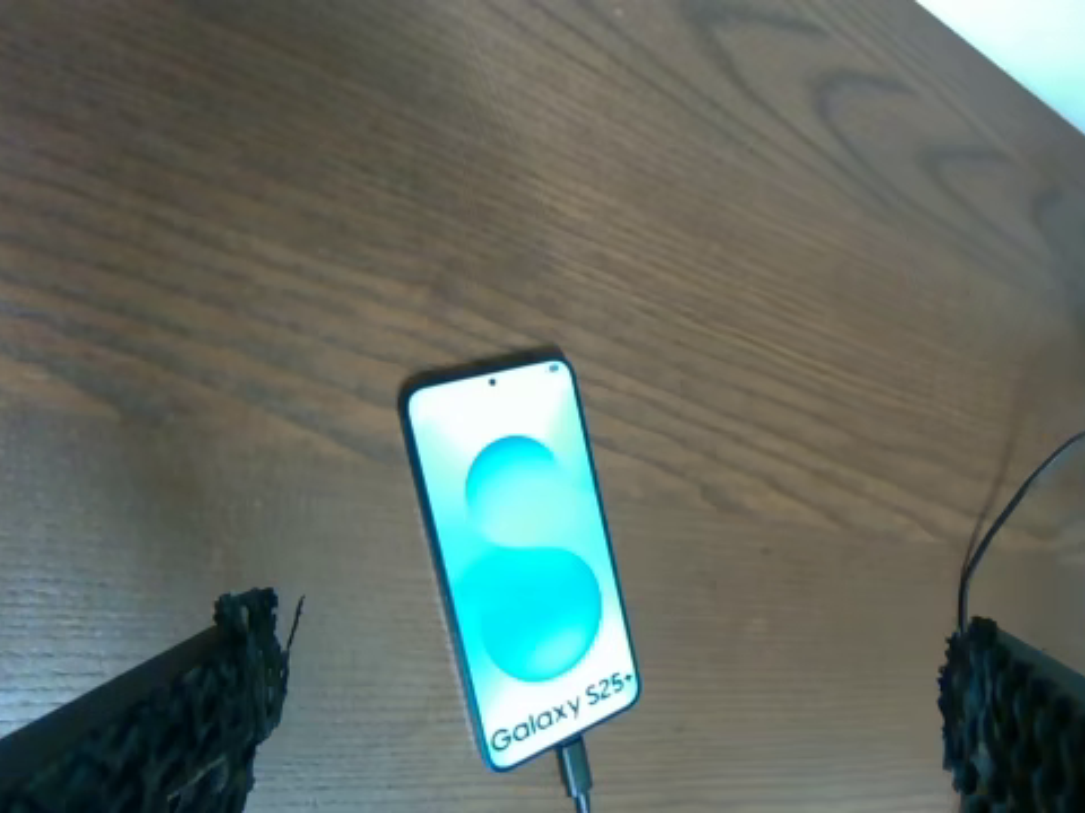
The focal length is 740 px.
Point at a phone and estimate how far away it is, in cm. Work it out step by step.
Position in the image: (496, 427)
Edges: (481, 365), (564, 740)
Apparent span = sqrt((564 - 481)^2 + (740 - 365)^2) = 384 px
Real span: about 15.8 cm
Depth = focal length * real span / apparent span = 740 * 15.8 / 384 = 30.4 cm
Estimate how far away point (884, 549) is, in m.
0.43
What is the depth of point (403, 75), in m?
0.29
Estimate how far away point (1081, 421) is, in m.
0.57
